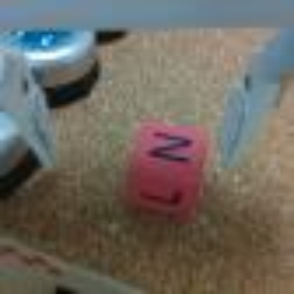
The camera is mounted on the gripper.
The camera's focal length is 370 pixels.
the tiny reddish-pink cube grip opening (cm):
3.1
